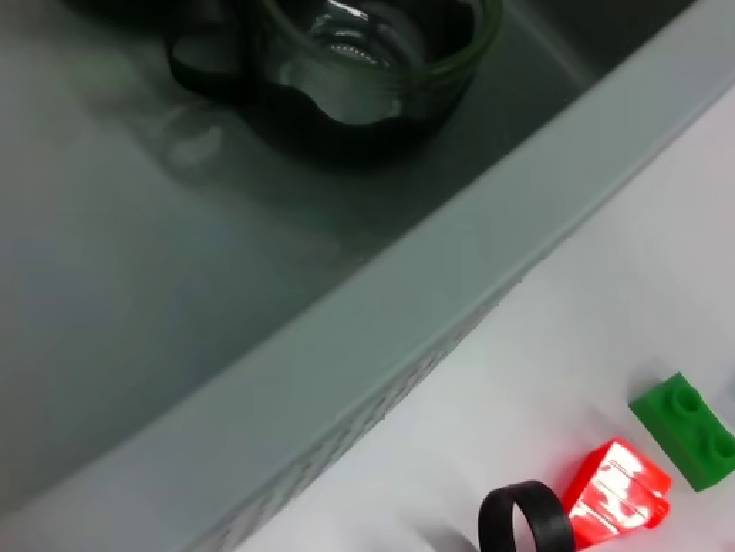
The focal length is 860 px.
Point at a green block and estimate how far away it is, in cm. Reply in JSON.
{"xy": [671, 411], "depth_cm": 25.4}
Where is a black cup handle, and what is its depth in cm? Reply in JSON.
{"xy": [539, 504], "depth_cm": 20.5}
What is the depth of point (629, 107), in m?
0.10
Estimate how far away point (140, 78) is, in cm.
28.2
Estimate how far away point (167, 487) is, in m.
0.07
